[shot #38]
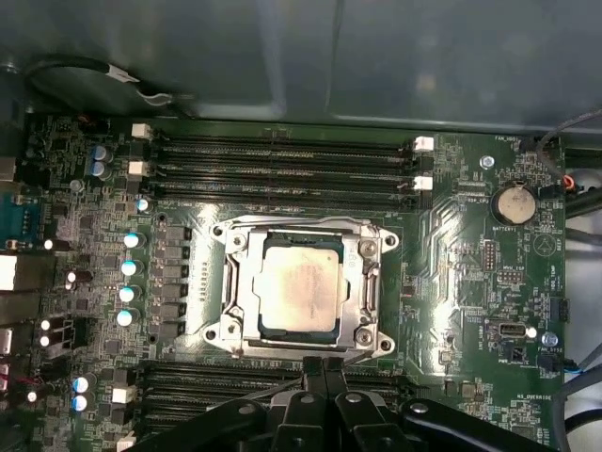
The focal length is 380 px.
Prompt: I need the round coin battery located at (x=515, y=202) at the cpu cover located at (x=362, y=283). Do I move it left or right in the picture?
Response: left

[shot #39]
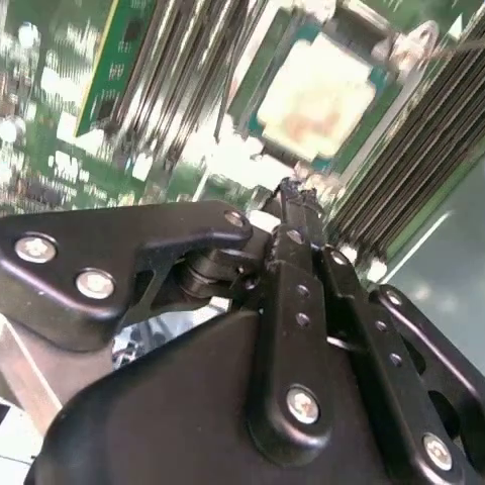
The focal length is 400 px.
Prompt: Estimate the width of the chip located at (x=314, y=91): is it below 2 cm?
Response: No

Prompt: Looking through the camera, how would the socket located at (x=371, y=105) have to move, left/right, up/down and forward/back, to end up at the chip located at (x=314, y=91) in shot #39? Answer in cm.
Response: left 2.7 / up 0.4 / back 0.7

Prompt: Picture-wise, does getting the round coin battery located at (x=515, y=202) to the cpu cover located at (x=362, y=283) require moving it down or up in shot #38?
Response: down

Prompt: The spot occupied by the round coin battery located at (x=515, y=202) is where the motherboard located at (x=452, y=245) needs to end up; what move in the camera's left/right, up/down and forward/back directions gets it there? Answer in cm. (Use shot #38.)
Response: right 3.2 / up 2.3 / back 0.5

